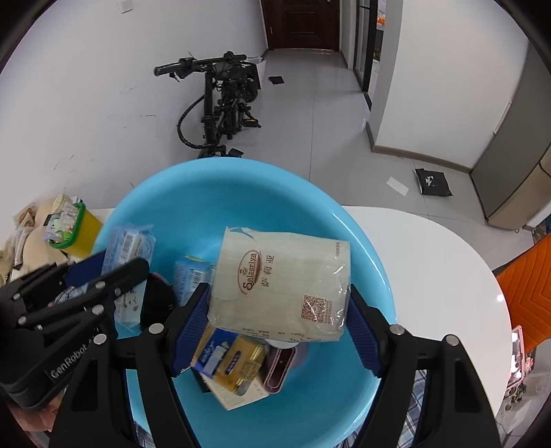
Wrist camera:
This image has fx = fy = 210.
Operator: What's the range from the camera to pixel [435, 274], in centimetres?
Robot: I'd estimate 26.5 cm.
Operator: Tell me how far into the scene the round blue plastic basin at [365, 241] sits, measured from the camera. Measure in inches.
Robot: About 5.5 in.
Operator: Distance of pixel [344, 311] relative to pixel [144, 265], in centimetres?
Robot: Just about 13.8 cm.
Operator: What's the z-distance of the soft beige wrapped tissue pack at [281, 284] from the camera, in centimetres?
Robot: Depth: 10.3 cm.
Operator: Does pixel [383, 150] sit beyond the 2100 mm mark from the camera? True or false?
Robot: false
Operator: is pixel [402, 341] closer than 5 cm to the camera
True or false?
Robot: false
